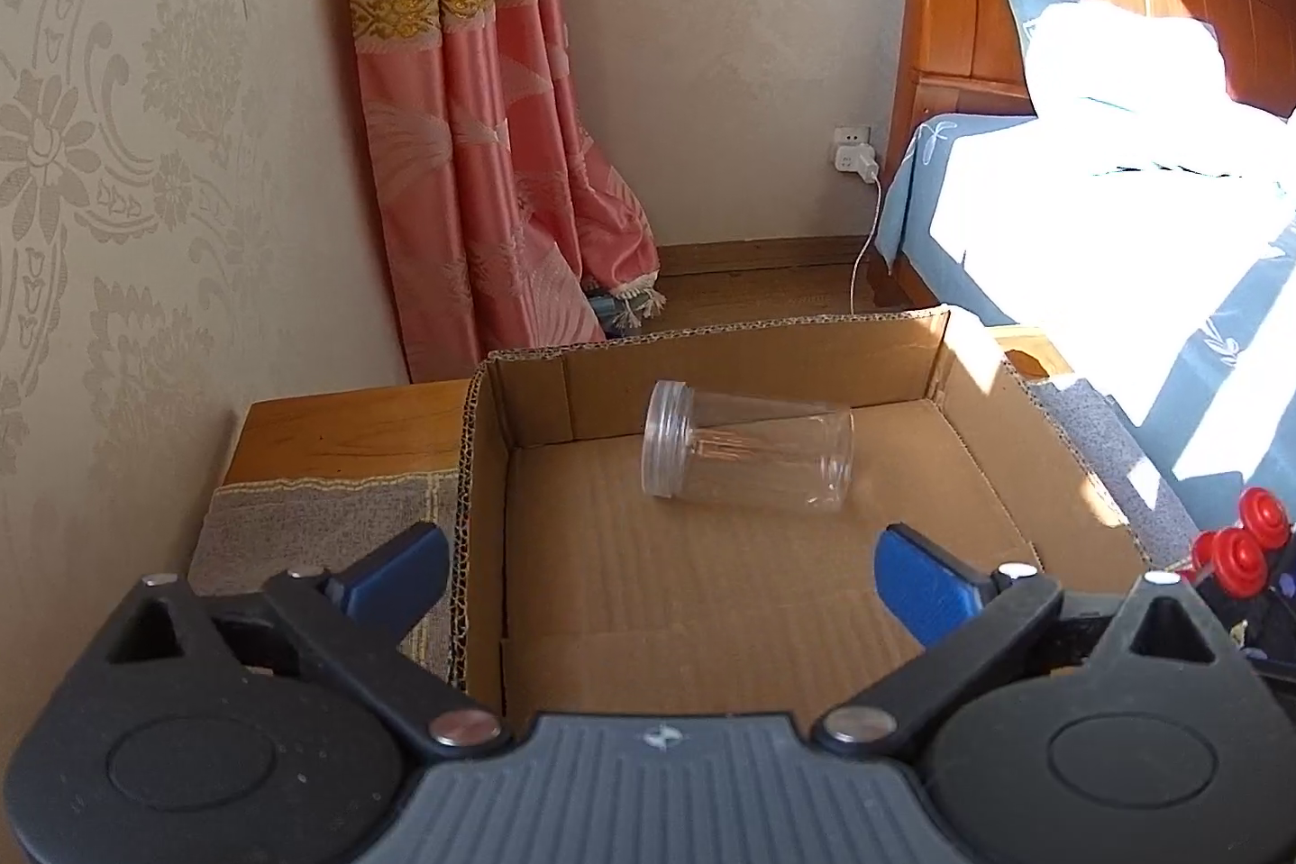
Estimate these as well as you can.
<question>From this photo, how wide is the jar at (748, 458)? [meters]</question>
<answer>about 0.052 m</answer>
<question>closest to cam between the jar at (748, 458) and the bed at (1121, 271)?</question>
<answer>the jar</answer>
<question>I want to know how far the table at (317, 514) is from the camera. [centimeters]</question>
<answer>about 31.2 cm</answer>
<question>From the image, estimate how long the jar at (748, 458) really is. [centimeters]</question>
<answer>about 10.0 cm</answer>
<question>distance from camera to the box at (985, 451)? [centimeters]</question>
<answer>about 32.1 cm</answer>
